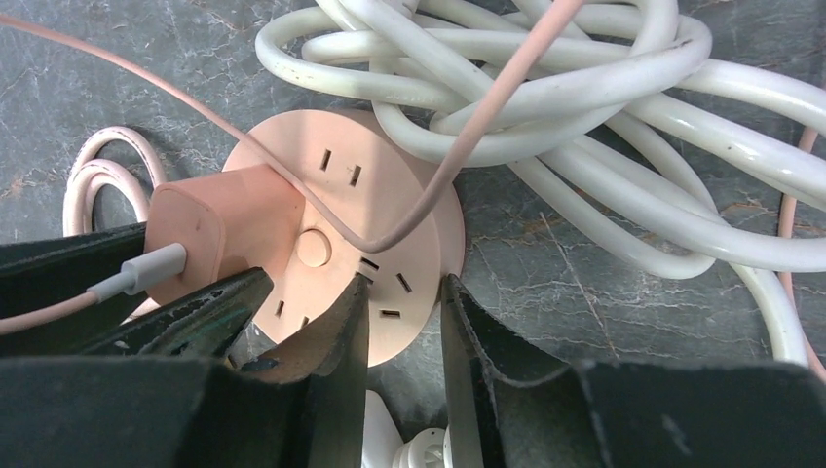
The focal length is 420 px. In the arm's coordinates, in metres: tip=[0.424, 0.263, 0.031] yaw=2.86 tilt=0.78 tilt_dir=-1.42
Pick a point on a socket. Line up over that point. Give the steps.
Socket: pixel (368, 179)
Going straight down, the gripper lands at: (406, 282)
Offset right in the image ≈ -0.012 m
Offset up in the image ≈ 0.036 m
Image right, in the arm's axes = (cos(yaw), sin(yaw)) = (cos(2.86), sin(2.86)) = (-0.961, 0.278)
Image up, in the arm's axes = (-sin(yaw), cos(yaw)) = (-0.278, -0.961)
Move = offset right * image right + offset up * image up = -0.012 * (-0.961, 0.278) + 0.036 * (-0.278, -0.961) = (0.002, -0.038) m
Goal = tip + move = (0.424, 0.263) + (0.002, -0.038) = (0.426, 0.225) m
Distance to move = sqrt(0.002^2 + (-0.038)^2) = 0.038 m
Lined up before moving (within 0.02 m)? 0.038 >= 0.02, so no
